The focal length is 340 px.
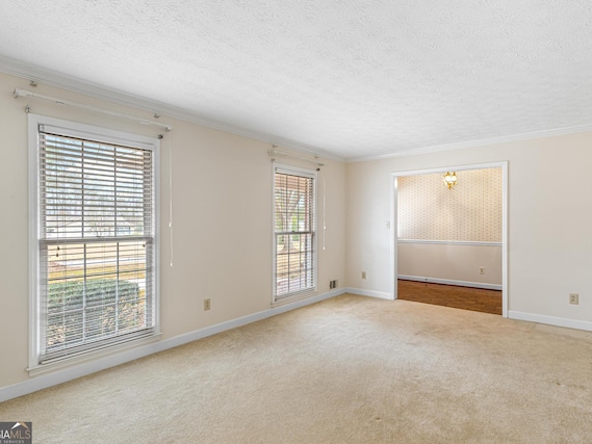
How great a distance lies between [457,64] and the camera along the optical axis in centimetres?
238

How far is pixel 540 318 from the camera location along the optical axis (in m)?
4.18

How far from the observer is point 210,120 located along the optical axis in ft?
12.2

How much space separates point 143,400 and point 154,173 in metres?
1.94

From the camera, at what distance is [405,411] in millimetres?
2286

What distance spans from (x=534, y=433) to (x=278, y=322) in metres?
2.77

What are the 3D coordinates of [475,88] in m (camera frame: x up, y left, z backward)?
(1.10, -1.48, -2.82)

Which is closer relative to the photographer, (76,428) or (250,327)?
(76,428)

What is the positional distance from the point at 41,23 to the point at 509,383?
396 centimetres

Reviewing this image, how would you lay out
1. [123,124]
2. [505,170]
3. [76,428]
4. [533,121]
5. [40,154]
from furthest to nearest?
[505,170], [533,121], [123,124], [40,154], [76,428]

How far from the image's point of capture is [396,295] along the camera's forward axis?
5.62 m

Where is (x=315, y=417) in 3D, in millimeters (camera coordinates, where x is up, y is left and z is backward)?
(-1265, -127, -2224)

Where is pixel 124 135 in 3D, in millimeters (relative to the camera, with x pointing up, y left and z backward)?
(767, 1524, -3060)

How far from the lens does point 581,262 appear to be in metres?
3.94

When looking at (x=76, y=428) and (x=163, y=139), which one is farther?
(x=163, y=139)

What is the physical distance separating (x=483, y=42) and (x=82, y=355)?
3668mm

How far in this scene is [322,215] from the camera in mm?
5435

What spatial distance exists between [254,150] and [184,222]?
4.41 feet

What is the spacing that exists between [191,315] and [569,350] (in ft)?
12.3

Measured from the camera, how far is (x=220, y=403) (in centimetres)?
240

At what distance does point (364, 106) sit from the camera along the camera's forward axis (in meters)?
3.26

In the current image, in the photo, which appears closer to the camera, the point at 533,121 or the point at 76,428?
the point at 76,428

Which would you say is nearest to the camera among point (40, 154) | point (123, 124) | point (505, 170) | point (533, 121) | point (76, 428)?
point (76, 428)
